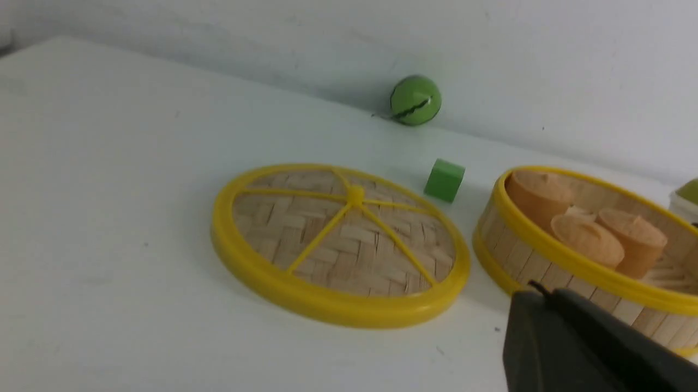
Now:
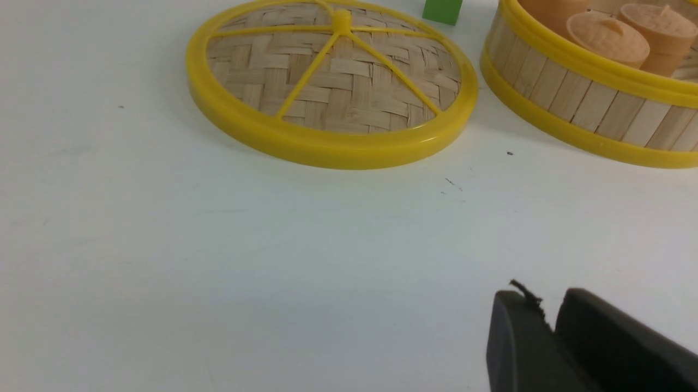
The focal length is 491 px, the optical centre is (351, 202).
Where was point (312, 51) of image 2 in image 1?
[326, 216]
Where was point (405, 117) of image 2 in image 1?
[404, 285]
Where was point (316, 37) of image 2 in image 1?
[331, 205]
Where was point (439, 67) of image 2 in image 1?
[437, 243]
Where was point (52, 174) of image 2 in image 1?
[73, 301]
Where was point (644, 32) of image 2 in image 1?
[619, 237]
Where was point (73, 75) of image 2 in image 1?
[110, 210]
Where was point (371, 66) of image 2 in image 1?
[376, 235]
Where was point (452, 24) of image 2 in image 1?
[450, 201]
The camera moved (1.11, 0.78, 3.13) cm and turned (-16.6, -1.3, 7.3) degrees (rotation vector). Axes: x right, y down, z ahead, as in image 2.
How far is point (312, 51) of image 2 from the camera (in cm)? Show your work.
In image 1: (326, 216)
Lens distortion: small
Without the rotation = (326, 216) rotated by (16.6, 1.3, -7.3) degrees = (329, 74)
Shift in y = 74 - 51 = 23 px
Pixels from centre = 74 - 202 = -128 px
Depth = (focal length * move down - pixels from centre * move ahead) / shift = (491 * 0.78 - (-128) * 3.13) / 23 = (382.98 - (-400.64)) / 23 = 783.62 / 23 = 34.1 cm
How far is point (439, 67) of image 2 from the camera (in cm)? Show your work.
In image 1: (437, 243)
Lens distortion: small
Without the rotation = (437, 243) rotated by (16.6, 1.3, -7.3) degrees = (446, 87)
Shift in y = 87 - 67 = 20 px
Pixels from centre = 87 - 202 = -115 px
Depth = (focal length * move down - pixels from centre * move ahead) / shift = (491 * 0.78 - (-115) * 3.13) / 20 = (382.98 - (-359.95)) / 20 = 742.93 / 20 = 37.1 cm
